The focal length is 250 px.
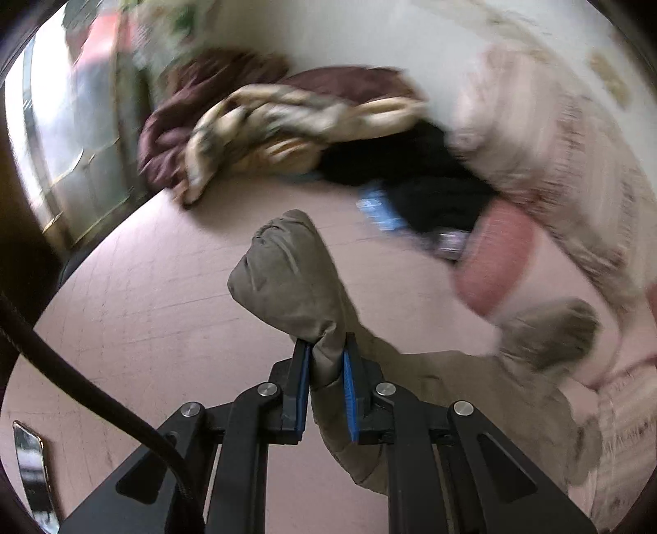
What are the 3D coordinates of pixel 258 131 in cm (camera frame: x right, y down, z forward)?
(-11.4, -23.4, 35.6)

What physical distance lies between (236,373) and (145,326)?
0.122m

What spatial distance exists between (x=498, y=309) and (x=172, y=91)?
85.5 centimetres

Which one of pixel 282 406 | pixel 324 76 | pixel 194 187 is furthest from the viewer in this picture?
pixel 324 76

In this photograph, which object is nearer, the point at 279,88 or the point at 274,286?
the point at 274,286

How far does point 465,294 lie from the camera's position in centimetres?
47.4

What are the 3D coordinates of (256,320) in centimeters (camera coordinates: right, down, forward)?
(-8.3, 5.4, 28.5)

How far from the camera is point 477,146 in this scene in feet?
1.163

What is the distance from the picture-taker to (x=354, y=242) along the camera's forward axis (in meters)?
0.403

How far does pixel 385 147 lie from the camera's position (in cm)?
44.6

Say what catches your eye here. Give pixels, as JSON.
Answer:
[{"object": "leaded glass window", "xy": [62, 136]}]

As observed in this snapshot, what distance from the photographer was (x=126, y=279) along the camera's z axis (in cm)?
24.9

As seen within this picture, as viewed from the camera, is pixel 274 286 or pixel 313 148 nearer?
pixel 274 286

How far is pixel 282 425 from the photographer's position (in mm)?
64

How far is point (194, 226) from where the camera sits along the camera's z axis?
326mm

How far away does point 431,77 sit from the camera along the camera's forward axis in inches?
16.10

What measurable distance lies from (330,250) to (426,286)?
0.578ft

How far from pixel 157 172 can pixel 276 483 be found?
1.434ft
